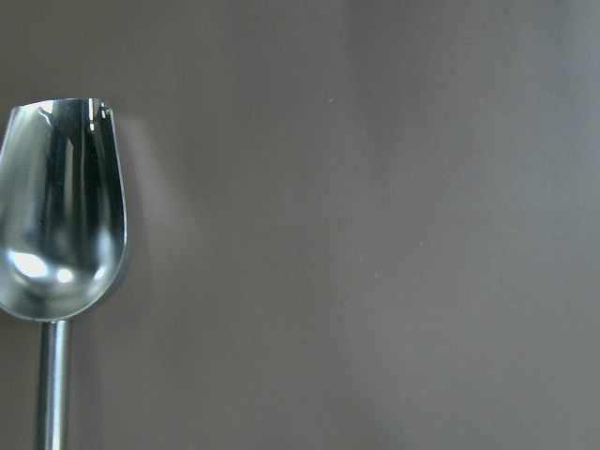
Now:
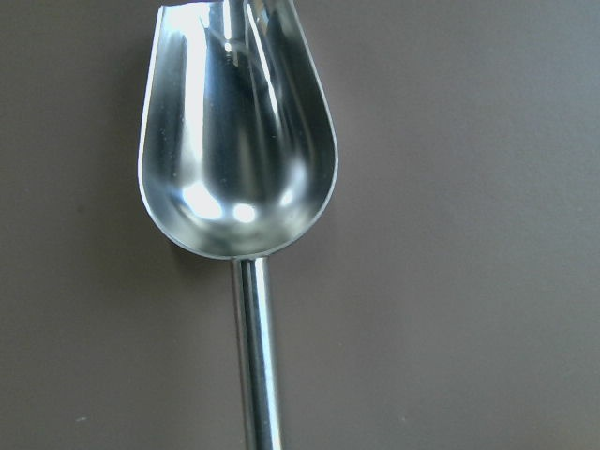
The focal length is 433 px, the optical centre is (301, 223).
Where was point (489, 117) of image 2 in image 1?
[280, 221]
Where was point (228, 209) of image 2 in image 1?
[58, 272]
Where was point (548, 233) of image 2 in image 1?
[319, 320]
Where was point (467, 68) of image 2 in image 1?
[266, 179]
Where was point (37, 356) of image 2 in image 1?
out of view
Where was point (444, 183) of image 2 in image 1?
[240, 269]
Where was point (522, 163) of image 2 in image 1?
[303, 261]
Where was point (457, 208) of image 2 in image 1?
[248, 291]
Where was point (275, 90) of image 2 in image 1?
[106, 181]
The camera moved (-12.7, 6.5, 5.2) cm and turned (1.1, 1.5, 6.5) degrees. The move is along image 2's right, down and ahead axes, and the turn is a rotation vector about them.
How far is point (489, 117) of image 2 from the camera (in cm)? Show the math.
Same point in image 1: (280, 221)
Lens distortion: small
With the camera's turn undone = (280, 221) rotated by (-1.1, -1.5, -6.5) degrees = (269, 232)
Disparity in x = 269 - 489 = -220 px
Pixels from centre = 269 - 301 = -32 px
Depth = (focal length * move right - pixels from centre * move ahead) / disparity = (433 * (-12.7) - (-32) * 5.2) / (-220) = (-5499.1 - (-166.4)) / (-220) = -5332.7 / (-220) = 24.2 cm
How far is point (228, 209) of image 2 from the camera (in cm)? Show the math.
Same point in image 1: (58, 272)
Lens distortion: small
With the camera's turn undone = (58, 272) rotated by (-1.1, -1.5, -6.5) degrees = (50, 310)
Disparity in x = 50 - 228 = -178 px
Pixels from centre = 50 - 301 = -251 px
Depth = (focal length * move right - pixels from centre * move ahead) / disparity = (433 * (-12.7) - (-251) * 5.2) / (-178) = (-5499.1 - (-1305.2)) / (-178) = -4193.9 / (-178) = 23.6 cm
